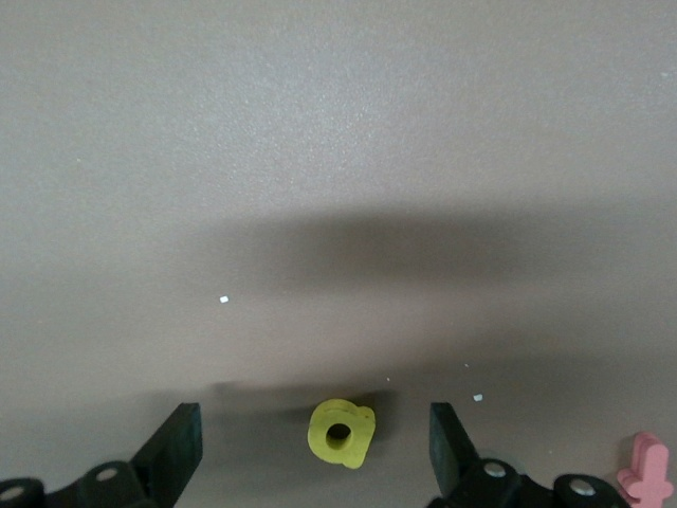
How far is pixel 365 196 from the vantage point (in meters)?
0.153

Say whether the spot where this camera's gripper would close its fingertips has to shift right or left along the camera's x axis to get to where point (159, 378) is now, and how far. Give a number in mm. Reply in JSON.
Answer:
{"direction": "left", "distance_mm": 65}

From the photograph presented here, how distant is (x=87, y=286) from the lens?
163 millimetres

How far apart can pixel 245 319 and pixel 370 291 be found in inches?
1.99

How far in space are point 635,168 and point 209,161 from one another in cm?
15.6

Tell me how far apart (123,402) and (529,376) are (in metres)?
0.168

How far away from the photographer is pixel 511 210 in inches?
5.99

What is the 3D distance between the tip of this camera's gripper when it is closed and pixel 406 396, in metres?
0.037

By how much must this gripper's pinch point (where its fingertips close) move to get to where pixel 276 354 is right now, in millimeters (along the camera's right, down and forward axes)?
(-16, -24, 0)

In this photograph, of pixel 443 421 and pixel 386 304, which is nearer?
pixel 443 421

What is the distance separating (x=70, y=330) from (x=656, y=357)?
23.5 cm

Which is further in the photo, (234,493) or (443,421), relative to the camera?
(234,493)

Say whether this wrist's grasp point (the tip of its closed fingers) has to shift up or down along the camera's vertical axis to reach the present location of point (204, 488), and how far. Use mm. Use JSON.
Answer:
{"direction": "down", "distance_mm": 37}

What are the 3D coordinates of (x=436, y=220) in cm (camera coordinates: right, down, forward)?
(3.5, -1.4, 15.4)

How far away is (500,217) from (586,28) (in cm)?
7.0

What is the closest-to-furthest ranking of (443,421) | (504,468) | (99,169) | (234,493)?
(504,468) < (443,421) < (99,169) < (234,493)

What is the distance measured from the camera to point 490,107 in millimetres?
146

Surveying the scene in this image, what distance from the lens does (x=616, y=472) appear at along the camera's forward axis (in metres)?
0.169

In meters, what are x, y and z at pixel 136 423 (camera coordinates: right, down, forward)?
(-0.087, 0.070, 0.172)

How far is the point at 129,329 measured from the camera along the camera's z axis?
165mm

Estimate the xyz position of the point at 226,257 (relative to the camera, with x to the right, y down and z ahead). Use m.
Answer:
(-0.044, 0.000, 0.159)

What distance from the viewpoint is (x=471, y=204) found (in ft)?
0.499

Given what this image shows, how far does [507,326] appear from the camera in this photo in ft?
0.524

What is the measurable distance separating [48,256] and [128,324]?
4.1 centimetres

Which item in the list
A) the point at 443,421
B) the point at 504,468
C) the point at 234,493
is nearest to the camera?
the point at 504,468

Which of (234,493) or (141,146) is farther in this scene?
(234,493)

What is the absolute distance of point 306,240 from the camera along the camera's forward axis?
0.514 feet
